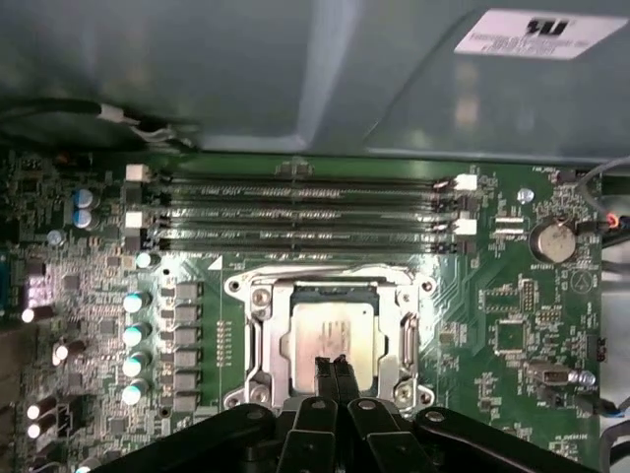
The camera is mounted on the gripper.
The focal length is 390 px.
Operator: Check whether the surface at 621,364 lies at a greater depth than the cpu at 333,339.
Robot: Yes
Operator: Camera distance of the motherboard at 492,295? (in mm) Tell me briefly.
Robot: From the viewpoint of this photo, the motherboard at 492,295 is 201 millimetres away.
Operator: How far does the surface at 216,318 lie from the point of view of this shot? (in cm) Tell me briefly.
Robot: From the viewpoint of this photo, the surface at 216,318 is 18.8 centimetres away.
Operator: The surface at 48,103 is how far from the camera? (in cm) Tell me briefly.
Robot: The camera sees the surface at 48,103 at a depth of 12.6 centimetres.
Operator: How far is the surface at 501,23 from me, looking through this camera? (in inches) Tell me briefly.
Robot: The estimated depth of the surface at 501,23 from the camera is 3.2 inches.
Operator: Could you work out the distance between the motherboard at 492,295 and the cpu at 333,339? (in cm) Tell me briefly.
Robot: Between the motherboard at 492,295 and the cpu at 333,339, the distance is 8.7 centimetres.
